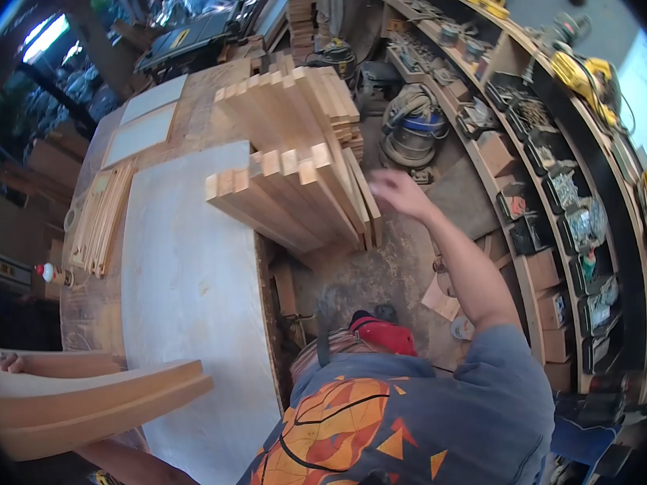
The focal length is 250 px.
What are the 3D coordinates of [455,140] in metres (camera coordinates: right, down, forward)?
(0.889, -0.678, 1.406)

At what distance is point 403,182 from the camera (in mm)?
465

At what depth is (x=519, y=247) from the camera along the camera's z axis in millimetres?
693

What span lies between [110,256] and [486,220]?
5.423 ft

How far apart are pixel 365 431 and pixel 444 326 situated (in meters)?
1.423

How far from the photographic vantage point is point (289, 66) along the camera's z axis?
105.0 centimetres

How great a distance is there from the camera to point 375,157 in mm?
1621

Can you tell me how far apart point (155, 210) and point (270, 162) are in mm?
470

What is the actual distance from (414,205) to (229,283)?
468mm

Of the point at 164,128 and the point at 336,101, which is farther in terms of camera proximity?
the point at 336,101

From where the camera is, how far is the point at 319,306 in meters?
1.390

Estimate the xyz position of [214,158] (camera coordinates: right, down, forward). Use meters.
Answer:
(-0.345, -0.265, 0.704)

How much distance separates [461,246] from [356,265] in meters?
1.121

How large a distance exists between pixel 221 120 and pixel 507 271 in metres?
1.492

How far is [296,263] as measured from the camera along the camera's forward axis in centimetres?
137.8

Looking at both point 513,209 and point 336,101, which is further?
point 336,101

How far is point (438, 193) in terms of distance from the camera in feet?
4.785

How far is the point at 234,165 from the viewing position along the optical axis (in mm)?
691

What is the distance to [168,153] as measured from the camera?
28.56 inches

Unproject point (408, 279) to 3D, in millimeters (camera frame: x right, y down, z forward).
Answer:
(512, 223, 1436)
